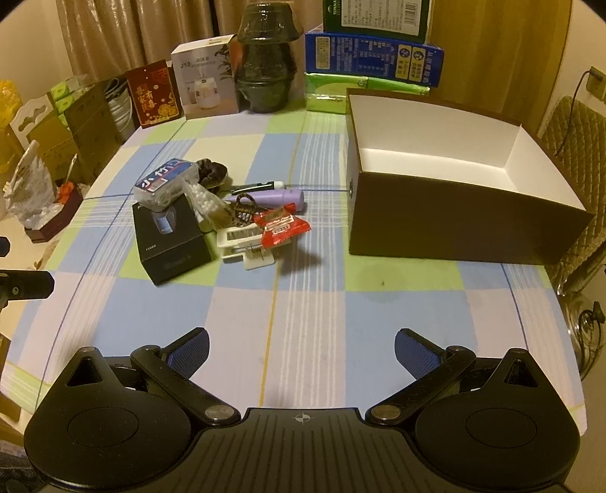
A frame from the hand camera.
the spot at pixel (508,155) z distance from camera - 16.5 in
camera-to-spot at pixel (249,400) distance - 9.3 in
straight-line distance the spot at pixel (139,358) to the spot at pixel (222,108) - 25.2 in
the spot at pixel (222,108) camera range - 22.4 in
